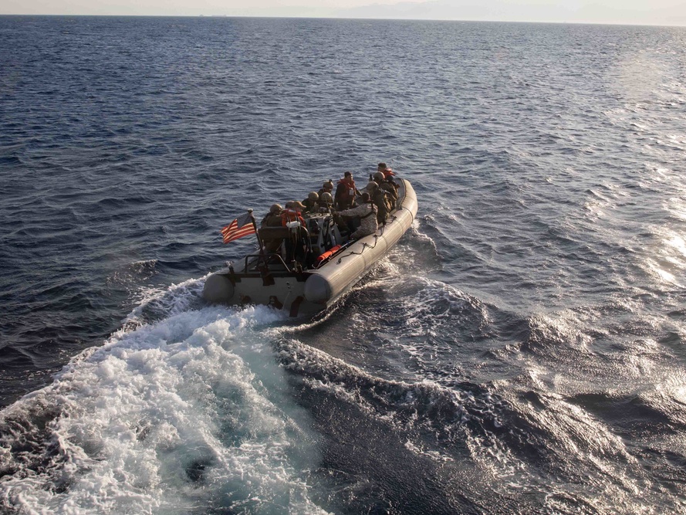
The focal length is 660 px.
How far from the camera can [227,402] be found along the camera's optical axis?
8816mm

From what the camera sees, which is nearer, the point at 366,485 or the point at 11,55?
the point at 366,485

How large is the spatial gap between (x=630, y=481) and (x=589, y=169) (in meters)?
16.3

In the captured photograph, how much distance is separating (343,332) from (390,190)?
5.16 meters

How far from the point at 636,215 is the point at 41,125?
2218 centimetres

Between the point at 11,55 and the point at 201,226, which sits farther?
the point at 11,55

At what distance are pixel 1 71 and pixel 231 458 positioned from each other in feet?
144

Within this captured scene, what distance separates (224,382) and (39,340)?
3.64 m

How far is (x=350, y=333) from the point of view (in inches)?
446

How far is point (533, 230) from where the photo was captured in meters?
16.6

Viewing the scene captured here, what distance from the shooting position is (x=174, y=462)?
7655 millimetres

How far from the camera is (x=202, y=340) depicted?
33.7ft

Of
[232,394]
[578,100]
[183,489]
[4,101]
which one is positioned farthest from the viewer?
[578,100]

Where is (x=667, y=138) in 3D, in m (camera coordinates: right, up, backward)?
(13.27, 4.86, -27.39)

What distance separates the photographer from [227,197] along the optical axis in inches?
752

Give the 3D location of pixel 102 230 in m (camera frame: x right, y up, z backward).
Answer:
(-5.80, 0.65, -15.88)

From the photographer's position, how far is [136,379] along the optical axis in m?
9.16

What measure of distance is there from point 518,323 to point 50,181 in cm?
1446

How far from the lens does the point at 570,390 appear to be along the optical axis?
9439 mm

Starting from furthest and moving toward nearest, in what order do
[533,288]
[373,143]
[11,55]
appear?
[11,55] > [373,143] > [533,288]

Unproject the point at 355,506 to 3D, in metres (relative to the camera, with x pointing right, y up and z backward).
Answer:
(0.13, -2.68, -7.15)

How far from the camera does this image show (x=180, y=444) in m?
7.96

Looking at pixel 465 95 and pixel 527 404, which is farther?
pixel 465 95
